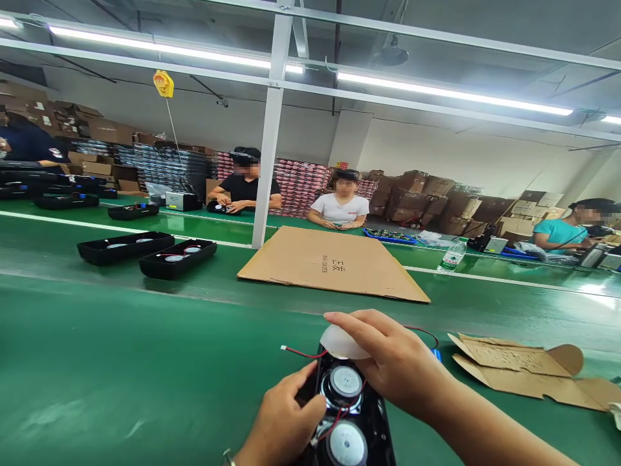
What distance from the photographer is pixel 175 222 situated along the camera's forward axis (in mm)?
1454

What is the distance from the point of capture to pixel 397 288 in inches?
26.83

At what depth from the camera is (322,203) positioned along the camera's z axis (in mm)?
1592

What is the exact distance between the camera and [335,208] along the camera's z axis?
5.204 feet

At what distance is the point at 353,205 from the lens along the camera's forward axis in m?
1.521

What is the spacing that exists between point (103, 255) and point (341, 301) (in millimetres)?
763

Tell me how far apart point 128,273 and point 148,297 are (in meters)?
0.190

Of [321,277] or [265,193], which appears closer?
[321,277]

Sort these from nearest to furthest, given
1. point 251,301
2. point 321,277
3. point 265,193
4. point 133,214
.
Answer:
point 251,301 < point 321,277 < point 265,193 < point 133,214

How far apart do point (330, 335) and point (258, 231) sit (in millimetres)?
708

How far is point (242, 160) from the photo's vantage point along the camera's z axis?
55.92 inches

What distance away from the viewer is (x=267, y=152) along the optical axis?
28.45 inches

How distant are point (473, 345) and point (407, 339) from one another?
1.502 ft

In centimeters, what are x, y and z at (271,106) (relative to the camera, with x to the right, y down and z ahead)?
(-12.4, -53.8, 66.4)

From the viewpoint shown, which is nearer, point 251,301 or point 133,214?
point 251,301

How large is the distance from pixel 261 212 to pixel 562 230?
2865mm

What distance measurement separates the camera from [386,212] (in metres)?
5.563

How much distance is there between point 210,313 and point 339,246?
67.0 centimetres

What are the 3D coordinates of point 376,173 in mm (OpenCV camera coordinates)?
(1832, -2160, 5519)

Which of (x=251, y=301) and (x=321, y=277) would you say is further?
(x=321, y=277)

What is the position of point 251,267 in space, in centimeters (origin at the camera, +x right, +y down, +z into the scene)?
(-19.6, 15.3, 69.4)

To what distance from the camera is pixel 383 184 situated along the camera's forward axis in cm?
530.2

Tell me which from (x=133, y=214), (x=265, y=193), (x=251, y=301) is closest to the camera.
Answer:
(x=251, y=301)
